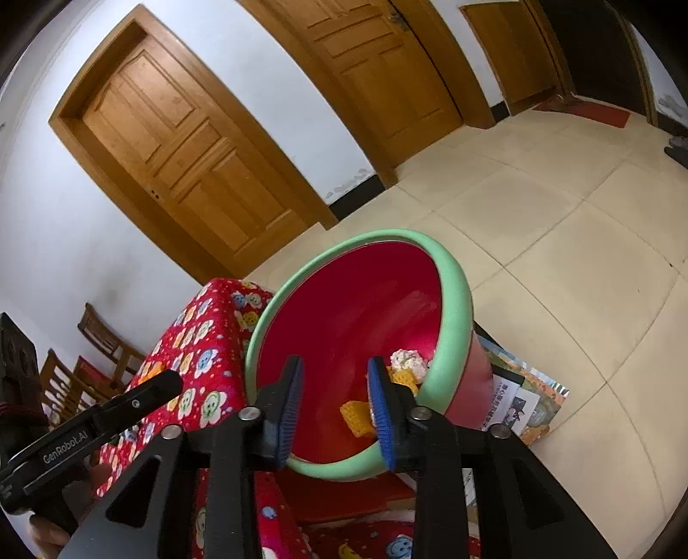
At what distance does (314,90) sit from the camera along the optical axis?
3.588ft

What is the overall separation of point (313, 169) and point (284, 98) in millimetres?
447

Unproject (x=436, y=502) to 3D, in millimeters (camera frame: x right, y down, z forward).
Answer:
(23, 48, 44)

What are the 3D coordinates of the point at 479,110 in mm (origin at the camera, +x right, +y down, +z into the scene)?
(962, -1251, 1293)

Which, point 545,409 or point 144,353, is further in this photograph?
point 144,353

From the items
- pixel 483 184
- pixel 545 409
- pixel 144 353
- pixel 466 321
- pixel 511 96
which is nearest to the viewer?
pixel 466 321

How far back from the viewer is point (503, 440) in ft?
0.201

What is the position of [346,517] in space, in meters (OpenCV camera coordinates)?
(0.009, 0.230, 0.203)

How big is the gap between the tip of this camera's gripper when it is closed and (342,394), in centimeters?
27.0

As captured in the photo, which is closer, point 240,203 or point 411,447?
point 411,447

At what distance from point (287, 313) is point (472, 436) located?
0.280 m

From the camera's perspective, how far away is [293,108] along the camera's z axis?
3.724 feet

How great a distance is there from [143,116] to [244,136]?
29.47 inches

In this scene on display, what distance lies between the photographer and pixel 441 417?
2.92 inches

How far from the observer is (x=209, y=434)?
0.071m

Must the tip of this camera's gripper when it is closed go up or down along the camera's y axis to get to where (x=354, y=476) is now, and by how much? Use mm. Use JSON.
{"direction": "down", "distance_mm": 82}

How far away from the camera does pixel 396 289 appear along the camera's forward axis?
324 mm

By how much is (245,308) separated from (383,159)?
1.325 meters

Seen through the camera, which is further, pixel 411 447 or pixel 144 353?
pixel 144 353

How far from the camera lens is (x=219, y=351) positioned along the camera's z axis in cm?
26.7

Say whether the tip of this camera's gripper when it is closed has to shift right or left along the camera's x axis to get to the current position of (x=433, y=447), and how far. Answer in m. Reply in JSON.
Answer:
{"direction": "right", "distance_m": 0.025}

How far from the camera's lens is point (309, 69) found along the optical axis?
101.1 centimetres

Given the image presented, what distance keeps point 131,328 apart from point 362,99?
2423 mm

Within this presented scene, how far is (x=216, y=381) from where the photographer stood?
22.9 cm

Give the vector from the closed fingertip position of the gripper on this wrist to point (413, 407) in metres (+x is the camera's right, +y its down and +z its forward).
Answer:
(0.026, 0.003, -0.044)

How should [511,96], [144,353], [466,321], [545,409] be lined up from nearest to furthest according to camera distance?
[466,321] < [545,409] < [511,96] < [144,353]

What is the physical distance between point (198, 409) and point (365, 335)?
251 millimetres
